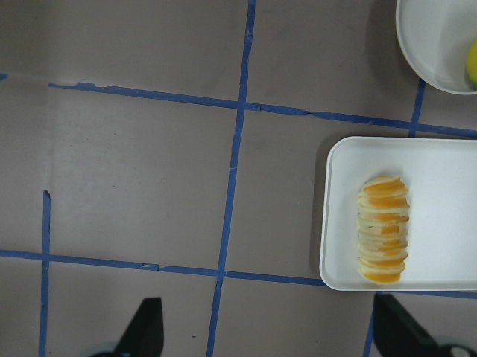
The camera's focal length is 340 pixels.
Which way and how far, horizontally and vertically, to line the fingers up with the white tray near [437, 167]? Answer: right by 26.6 cm and up by 4.3 cm
Forward gap along the approach axis between gripper tips and the white tray near [437, 167]? Answer: 32.9 cm
